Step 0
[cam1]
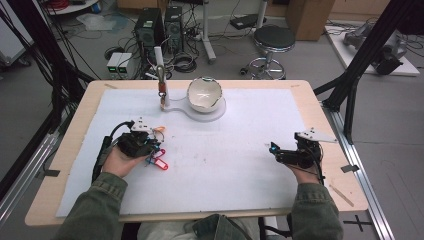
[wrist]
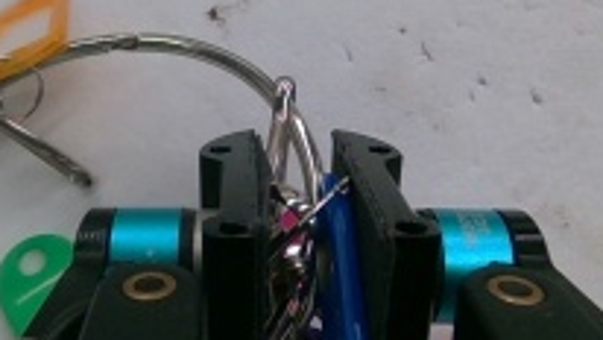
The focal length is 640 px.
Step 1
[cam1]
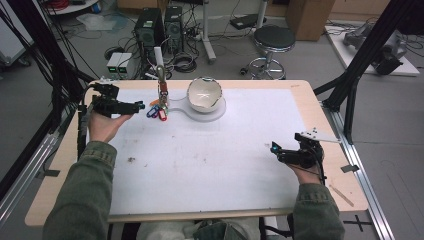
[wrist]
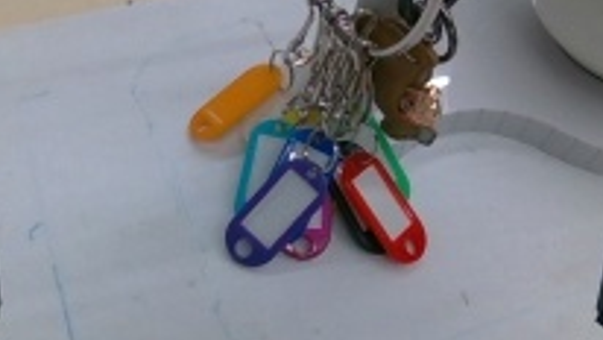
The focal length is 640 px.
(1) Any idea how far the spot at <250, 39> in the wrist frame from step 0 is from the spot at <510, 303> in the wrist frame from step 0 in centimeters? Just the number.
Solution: 12.2
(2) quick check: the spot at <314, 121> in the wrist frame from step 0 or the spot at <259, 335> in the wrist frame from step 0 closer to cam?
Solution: spot at <259, 335> in the wrist frame from step 0
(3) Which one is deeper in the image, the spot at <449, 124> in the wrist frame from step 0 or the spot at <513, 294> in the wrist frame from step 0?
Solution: spot at <449, 124> in the wrist frame from step 0
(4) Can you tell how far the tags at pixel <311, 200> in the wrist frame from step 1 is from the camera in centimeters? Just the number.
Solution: 24.4
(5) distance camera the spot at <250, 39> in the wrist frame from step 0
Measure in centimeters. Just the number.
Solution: 17.6
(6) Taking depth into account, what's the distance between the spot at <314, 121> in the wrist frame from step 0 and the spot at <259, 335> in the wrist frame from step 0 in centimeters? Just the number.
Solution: 9.3
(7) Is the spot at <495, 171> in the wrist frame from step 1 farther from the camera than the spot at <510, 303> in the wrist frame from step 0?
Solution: Yep.
